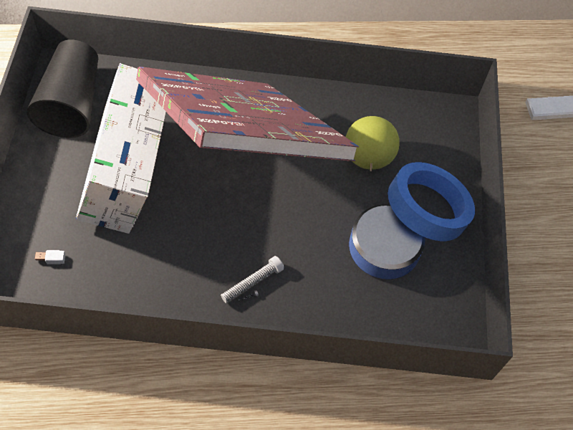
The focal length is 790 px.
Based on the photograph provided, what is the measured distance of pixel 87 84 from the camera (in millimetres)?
973

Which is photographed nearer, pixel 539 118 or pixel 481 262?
pixel 481 262

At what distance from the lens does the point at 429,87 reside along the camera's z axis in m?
1.062

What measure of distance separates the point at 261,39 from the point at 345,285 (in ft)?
1.103

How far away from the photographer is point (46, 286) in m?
0.893

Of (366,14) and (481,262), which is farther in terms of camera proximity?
(366,14)

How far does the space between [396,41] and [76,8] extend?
592mm

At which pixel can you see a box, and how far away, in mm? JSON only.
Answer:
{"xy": [122, 155], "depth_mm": 868}

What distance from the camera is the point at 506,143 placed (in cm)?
103.7

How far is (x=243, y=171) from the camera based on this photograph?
0.987m

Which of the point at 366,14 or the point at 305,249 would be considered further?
the point at 366,14

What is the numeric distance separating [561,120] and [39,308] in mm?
707

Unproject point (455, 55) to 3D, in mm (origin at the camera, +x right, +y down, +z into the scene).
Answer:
(215, -203, 1008)

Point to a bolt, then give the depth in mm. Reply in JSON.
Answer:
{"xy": [253, 279], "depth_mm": 898}

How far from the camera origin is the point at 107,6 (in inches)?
54.24

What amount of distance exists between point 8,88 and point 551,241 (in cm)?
68.5

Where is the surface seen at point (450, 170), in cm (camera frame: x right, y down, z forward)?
(20.8, -5.7, 100.6)

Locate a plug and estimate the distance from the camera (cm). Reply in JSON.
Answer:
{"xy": [51, 256], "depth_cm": 90.0}

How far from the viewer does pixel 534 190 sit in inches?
39.47

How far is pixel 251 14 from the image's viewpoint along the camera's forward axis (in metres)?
1.418

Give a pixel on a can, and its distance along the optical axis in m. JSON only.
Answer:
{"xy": [384, 244], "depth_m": 0.907}
